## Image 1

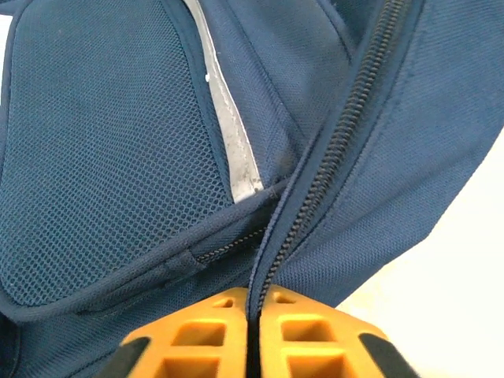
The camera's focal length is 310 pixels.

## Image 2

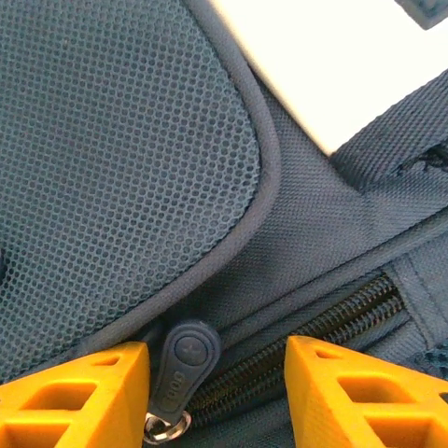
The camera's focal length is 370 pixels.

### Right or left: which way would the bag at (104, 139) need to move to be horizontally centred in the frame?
Right.

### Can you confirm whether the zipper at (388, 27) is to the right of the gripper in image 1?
Yep.

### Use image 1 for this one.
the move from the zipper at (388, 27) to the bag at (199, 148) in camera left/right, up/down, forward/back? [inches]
2.2 inches left, then 1.1 inches down, then 1.4 inches forward.

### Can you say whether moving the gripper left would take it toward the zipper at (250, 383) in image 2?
Nope.

